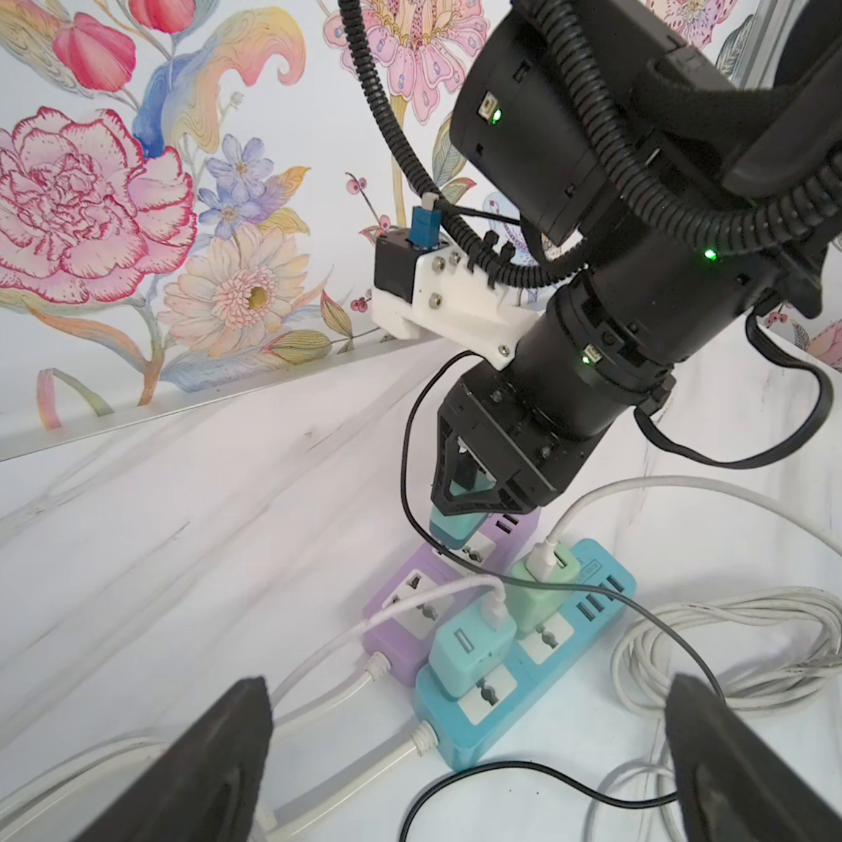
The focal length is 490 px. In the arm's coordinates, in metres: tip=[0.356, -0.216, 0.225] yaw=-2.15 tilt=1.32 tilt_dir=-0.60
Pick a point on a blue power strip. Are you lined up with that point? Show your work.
Blue power strip: pixel (459, 738)
Going straight down, the gripper lands: below the image
Gap right in the image ~ 0.013 m
Gap up in the image ~ 0.054 m
Image right, in the arm's axes = (cos(yaw), sin(yaw)) = (cos(-2.15), sin(-2.15)) = (-0.547, -0.837)
Image up, in the arm's axes = (-sin(yaw), cos(yaw)) = (0.837, -0.547)
Move = gap right * image right + gap up * image up = 0.013 * (-0.547, -0.837) + 0.054 * (0.837, -0.547) = (0.038, -0.040) m
Goal = tip + move = (0.356, -0.216) + (0.038, -0.040) = (0.394, -0.256) m
Length of the move = sqrt(0.038**2 + (-0.040)**2) = 0.055 m
Lined up (within 0.02 m)? 0.055 >= 0.02, so no
